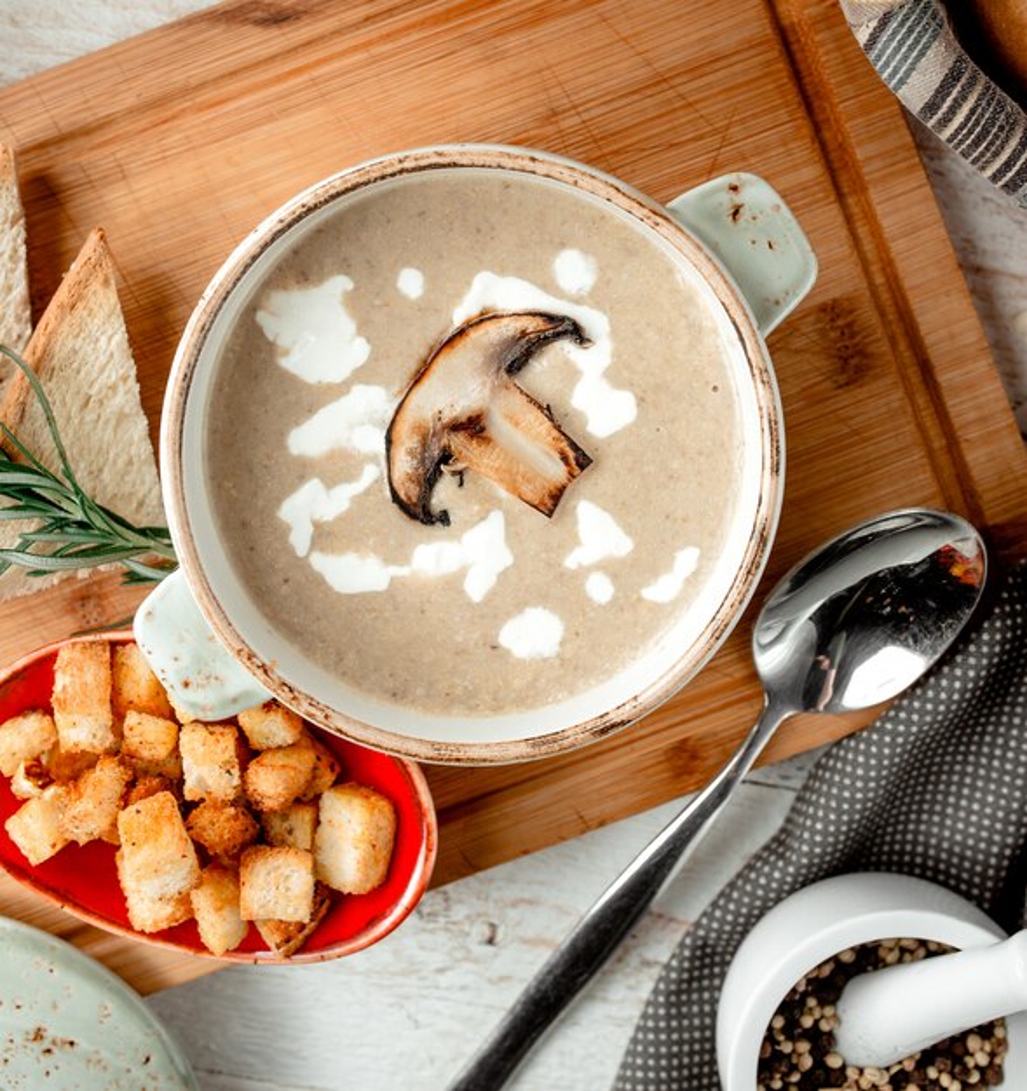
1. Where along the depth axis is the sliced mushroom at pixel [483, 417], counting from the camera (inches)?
Roughly 15.9 inches from the viewpoint.
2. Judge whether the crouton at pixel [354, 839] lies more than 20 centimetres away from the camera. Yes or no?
yes
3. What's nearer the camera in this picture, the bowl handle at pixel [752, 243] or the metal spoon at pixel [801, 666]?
The bowl handle is closest.
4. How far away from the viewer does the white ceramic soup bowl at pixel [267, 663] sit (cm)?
Roughly 41.7 centimetres.
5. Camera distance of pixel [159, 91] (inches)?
Estimated at 18.2 inches.
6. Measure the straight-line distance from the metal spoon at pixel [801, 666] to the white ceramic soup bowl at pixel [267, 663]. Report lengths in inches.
approx 5.3 inches
